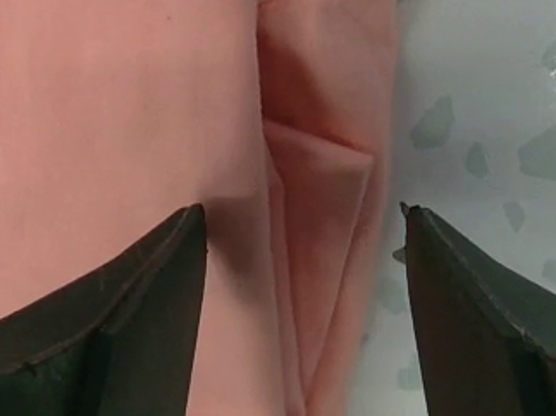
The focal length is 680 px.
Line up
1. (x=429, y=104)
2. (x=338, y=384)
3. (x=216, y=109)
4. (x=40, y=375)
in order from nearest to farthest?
1. (x=40, y=375)
2. (x=216, y=109)
3. (x=429, y=104)
4. (x=338, y=384)

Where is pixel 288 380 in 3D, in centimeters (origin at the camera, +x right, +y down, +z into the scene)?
(0.3, 4.2, 17.0)

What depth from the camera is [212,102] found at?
13.5 centimetres

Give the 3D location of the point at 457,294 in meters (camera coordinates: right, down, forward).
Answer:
(0.026, 0.013, 0.100)

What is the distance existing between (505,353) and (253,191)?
0.245 ft

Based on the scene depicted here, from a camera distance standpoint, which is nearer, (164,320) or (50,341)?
(50,341)

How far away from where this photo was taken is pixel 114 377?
84 millimetres

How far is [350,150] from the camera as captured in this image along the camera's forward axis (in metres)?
0.148

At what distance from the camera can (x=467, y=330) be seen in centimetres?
9.5

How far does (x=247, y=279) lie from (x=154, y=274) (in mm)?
50

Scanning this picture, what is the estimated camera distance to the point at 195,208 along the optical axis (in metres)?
0.142

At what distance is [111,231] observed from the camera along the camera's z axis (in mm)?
161

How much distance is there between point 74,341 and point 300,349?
0.100 meters

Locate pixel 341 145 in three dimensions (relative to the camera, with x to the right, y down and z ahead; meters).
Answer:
(0.014, -0.014, 0.149)

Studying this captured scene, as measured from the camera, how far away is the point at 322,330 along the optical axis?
170mm

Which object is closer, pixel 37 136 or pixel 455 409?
pixel 455 409

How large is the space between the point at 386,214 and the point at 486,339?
8.9cm

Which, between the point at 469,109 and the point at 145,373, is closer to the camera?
the point at 145,373

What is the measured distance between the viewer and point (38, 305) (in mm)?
94

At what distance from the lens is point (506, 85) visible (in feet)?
0.491

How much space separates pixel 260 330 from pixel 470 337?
0.242 feet

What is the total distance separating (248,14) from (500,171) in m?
0.073

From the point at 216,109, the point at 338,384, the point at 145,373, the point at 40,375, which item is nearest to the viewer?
the point at 40,375
